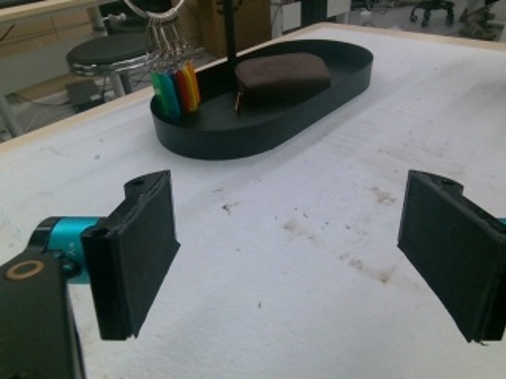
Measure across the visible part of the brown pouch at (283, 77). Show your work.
True span ~ 10.6 cm
Edge pixels: (237, 82), (330, 73)
Apparent span = sqrt((330 - 237)**2 + (82 - 73)**2) = 93 px
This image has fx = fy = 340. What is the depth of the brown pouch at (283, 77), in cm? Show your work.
Depth = focal length * true span / apparent span = 340 * 10.6 / 93 = 38.8 cm
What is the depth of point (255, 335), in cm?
17.6
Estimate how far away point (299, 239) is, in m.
0.227
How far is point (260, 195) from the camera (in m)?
0.266
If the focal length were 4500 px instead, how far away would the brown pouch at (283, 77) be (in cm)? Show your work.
Depth = focal length * true span / apparent span = 4500 * 10.6 / 93 = 512.9 cm
